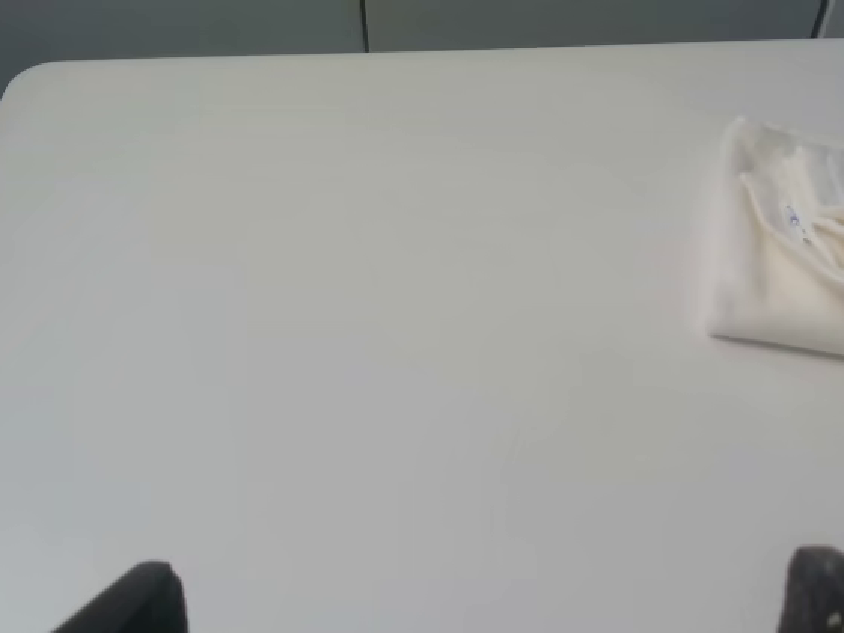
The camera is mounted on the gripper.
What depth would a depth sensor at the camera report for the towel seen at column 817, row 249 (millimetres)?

448 mm.

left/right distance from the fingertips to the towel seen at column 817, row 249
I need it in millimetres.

Right: 178 mm.

